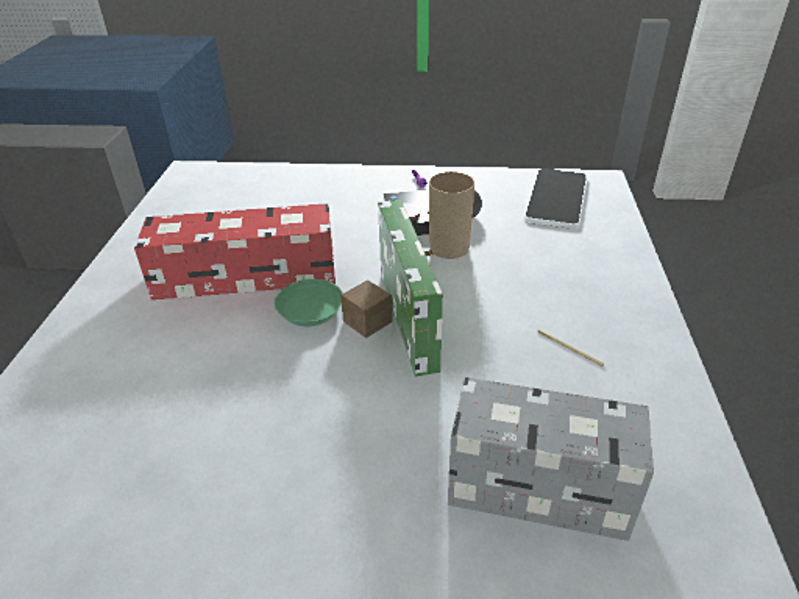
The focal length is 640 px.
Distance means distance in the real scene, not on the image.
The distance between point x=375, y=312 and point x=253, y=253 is 164 millimeters.
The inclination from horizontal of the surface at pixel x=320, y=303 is 0 deg.
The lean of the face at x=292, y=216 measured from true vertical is 90 deg.
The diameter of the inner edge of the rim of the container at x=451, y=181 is 53 millimeters.
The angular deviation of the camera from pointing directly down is 52 deg.
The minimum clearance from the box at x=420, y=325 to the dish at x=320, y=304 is 52 millimeters.
